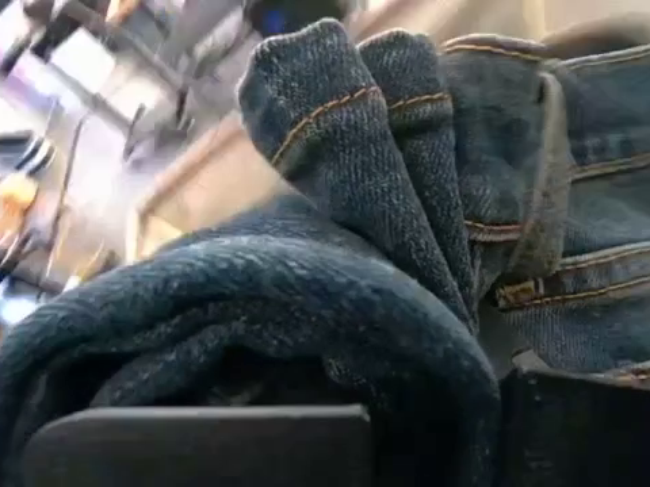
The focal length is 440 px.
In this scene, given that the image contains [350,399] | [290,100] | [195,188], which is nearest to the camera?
[350,399]

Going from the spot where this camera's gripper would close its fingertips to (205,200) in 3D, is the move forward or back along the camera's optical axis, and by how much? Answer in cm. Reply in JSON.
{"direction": "forward", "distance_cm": 19.9}

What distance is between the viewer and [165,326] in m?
0.069

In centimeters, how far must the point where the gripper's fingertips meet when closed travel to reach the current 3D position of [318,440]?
7.6

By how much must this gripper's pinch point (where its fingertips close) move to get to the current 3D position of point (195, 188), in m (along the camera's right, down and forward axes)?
(-0.103, -0.057, 0.192)

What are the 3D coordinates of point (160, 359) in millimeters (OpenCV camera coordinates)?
(-26, 18, 70)

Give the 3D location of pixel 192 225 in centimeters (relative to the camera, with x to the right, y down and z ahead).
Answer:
(-9.2, -1.3, 31.5)

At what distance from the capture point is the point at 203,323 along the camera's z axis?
6.9cm

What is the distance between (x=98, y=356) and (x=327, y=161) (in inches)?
2.08

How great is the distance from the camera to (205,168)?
0.975ft

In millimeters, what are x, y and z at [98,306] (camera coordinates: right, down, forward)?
(-33, 9, 66)

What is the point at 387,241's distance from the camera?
0.270 ft

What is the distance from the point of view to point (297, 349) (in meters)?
0.068

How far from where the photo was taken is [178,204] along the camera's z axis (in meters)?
0.304

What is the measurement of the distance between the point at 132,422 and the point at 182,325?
0.111 feet

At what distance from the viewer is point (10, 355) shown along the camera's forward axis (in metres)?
0.067

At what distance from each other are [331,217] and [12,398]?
58 millimetres

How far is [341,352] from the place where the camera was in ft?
0.223

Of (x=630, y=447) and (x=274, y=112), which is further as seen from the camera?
(x=274, y=112)

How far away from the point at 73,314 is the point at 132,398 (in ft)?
0.051

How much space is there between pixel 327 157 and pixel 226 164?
21.9 centimetres

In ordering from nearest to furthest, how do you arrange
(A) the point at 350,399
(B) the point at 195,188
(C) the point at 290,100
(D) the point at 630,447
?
(D) the point at 630,447
(A) the point at 350,399
(C) the point at 290,100
(B) the point at 195,188

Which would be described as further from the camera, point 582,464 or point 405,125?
point 405,125

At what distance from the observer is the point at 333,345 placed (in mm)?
67

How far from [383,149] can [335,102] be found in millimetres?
14
